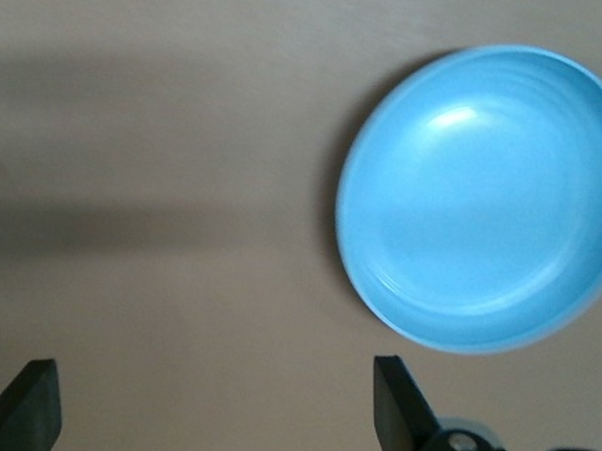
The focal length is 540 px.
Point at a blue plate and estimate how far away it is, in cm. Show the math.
Position in the image: (493, 181)
Endpoints: (400, 333), (579, 65)
Size in pixels = √((579 - 400)² + (333 - 65)²) = 322 px
Physical size ≈ 19.7 cm
Depth = focal length · physical size / size in pixels = 540 · 19.7 / 322 = 33.0 cm
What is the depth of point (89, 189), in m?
0.327
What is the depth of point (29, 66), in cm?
30.8
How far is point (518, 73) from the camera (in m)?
0.330
